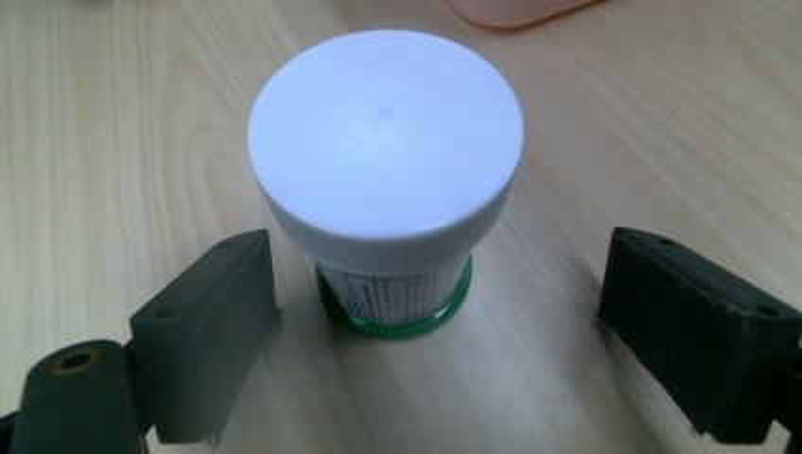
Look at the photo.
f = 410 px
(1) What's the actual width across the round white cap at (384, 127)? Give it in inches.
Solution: 1.6
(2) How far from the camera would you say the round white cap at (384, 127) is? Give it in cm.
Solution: 6.0
